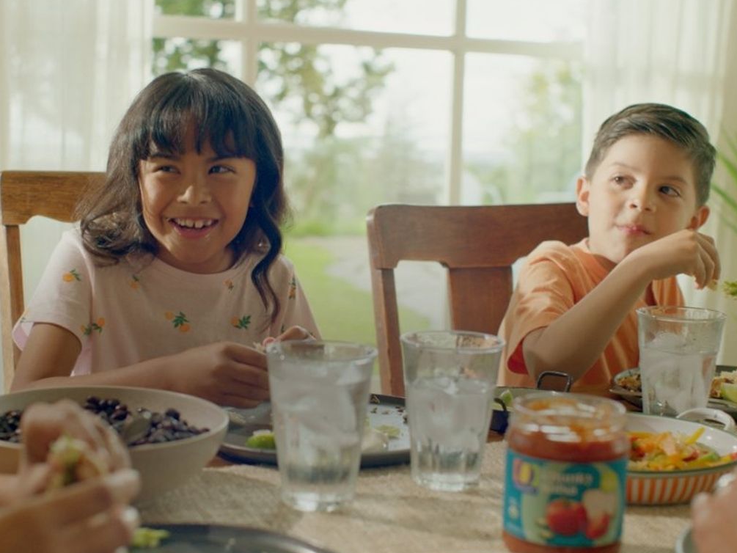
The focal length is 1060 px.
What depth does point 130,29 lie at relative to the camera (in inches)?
120

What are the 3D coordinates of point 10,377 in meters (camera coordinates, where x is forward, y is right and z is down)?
(1.62, -0.55, 0.15)

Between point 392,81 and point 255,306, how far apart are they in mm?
2024

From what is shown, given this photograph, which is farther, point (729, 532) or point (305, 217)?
point (305, 217)

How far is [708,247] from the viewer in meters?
1.62

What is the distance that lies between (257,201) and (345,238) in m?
2.02

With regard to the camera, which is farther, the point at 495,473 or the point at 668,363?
the point at 668,363

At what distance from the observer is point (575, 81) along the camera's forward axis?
3899mm

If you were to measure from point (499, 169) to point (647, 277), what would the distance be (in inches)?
92.6

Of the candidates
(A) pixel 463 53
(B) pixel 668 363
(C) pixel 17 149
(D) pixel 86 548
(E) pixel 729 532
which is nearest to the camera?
(D) pixel 86 548

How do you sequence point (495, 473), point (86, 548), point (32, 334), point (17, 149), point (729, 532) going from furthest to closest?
point (17, 149) > point (32, 334) > point (495, 473) > point (729, 532) > point (86, 548)

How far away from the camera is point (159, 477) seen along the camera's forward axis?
34.7 inches

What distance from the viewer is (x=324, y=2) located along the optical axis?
3507 mm

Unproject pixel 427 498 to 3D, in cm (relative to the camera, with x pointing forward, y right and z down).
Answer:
(97, 5, 20)

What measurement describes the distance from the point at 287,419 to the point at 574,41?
10.4 feet

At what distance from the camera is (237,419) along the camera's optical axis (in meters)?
1.20

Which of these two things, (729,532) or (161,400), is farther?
(161,400)

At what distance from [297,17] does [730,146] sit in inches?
62.4

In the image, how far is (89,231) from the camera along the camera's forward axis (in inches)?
66.6

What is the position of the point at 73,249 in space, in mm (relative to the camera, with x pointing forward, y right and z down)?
(1675, -466, -42)

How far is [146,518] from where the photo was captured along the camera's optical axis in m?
0.89

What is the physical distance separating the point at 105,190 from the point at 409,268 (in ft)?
7.44

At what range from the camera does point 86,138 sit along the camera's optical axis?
9.92 feet
